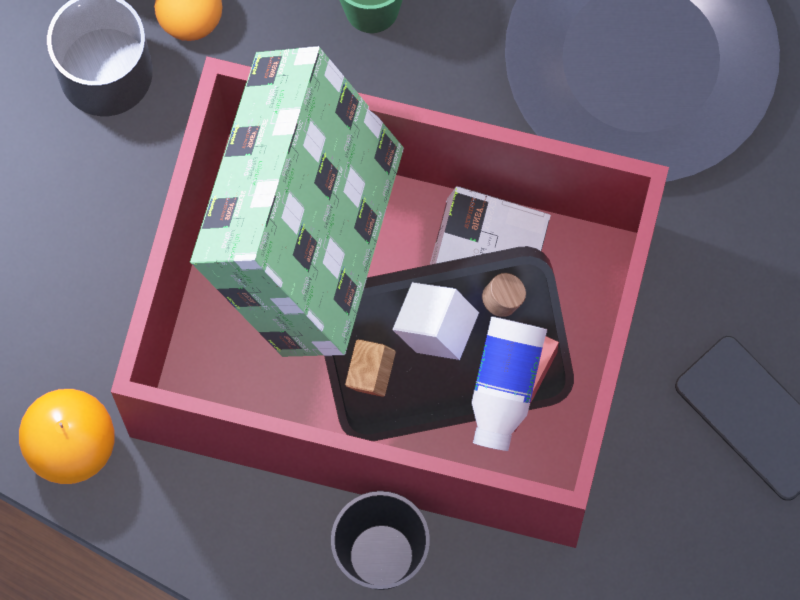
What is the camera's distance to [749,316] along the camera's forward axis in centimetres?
281.4

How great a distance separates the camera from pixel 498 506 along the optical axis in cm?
267.5

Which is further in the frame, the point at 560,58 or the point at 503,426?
the point at 560,58

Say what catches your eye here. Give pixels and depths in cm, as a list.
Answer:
- cup (380, 540): 276.1 cm
- block (370, 368): 269.0 cm

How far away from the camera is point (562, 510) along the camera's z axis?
2.624 m

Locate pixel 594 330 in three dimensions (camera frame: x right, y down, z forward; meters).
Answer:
(0.171, 0.027, 2.809)

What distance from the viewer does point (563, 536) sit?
8.946 ft

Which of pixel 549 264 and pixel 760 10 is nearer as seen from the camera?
pixel 549 264

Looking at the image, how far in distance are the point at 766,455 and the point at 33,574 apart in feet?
3.148

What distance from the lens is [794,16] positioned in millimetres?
2887

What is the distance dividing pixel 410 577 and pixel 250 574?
15.9cm

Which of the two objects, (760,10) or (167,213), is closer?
(167,213)

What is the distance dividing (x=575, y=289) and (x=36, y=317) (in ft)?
1.559

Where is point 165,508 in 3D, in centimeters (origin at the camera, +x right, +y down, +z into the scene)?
(-20.3, 18.1, 277.5)

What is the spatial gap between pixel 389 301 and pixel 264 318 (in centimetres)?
13.9

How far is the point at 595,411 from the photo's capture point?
103.11 inches

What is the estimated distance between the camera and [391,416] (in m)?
2.748

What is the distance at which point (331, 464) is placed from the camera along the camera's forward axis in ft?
8.803
